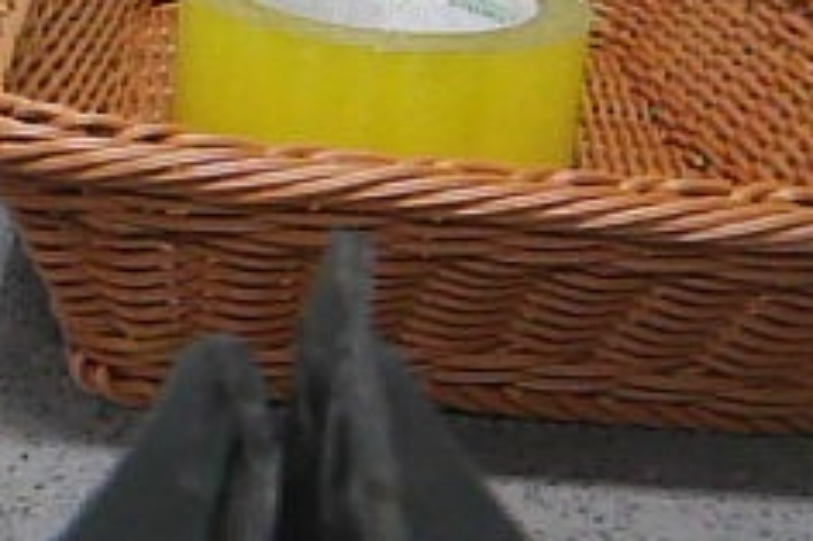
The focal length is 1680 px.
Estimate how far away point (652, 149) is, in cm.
51.9
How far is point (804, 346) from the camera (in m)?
0.344
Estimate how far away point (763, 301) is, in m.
0.331
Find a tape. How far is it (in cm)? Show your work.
Location: (384, 49)
Opposite edges: (179, 29), (584, 66)
Size in the image = √((584 − 179)² + (66 − 29)²) = 407 px
Real size ≈ 10.4 cm
Distance from the camera = focal length × real size / size in the image = 1680 × 10.4 / 407 = 42.9 cm
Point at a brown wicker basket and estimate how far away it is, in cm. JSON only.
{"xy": [797, 208], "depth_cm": 31.9}
